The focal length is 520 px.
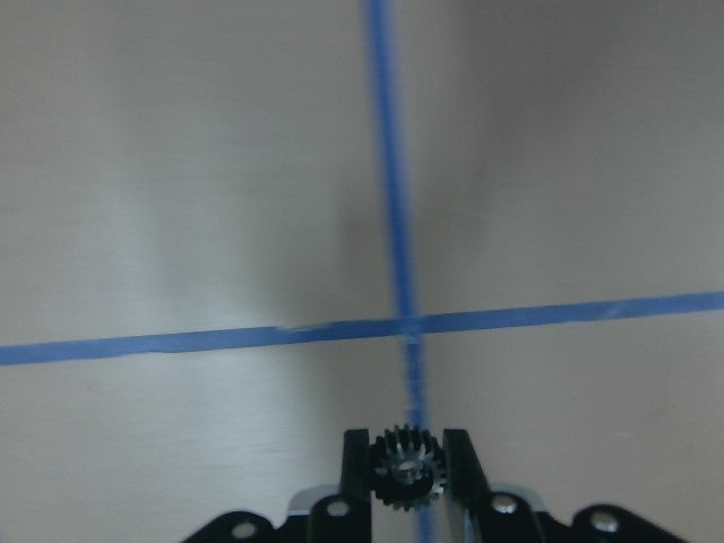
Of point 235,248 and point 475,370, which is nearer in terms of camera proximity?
point 235,248

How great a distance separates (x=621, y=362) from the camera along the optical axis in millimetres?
272

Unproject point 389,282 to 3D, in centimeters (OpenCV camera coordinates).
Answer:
(1.2, 0.4, 25.5)

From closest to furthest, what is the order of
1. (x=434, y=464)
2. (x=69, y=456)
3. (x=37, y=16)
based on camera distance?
(x=434, y=464), (x=37, y=16), (x=69, y=456)

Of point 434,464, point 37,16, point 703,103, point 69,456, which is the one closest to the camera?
point 434,464

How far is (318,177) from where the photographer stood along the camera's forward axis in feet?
0.79

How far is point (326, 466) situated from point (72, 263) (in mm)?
162

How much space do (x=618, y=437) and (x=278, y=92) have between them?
0.25m

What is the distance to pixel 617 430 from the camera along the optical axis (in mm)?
282

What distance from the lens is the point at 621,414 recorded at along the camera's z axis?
0.28 m

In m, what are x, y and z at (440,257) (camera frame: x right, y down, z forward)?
(0.036, -0.008, 0.252)

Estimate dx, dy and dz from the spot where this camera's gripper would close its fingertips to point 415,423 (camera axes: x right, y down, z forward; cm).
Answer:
(1.4, 2.1, 11.5)

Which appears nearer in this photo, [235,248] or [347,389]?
[235,248]

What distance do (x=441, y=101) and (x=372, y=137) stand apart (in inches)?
1.36

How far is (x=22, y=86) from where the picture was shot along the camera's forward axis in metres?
0.22

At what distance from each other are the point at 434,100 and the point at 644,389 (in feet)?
0.61

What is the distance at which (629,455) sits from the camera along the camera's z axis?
11.30 inches

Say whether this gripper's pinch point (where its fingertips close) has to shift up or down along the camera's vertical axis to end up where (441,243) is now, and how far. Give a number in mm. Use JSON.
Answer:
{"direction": "up", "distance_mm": 72}

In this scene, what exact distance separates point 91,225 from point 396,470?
18.5cm

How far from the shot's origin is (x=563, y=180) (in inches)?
9.66

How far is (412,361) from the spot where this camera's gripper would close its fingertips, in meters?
0.11

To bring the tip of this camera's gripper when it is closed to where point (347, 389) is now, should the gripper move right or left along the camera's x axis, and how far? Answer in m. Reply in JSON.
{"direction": "left", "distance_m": 0.021}

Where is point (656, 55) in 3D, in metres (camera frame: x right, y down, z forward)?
(0.130, -0.097, 0.232)

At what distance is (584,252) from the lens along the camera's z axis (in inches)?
10.05

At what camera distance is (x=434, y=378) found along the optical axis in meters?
0.27

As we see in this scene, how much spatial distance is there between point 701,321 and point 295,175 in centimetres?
21.7

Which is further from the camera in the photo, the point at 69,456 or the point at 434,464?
the point at 69,456
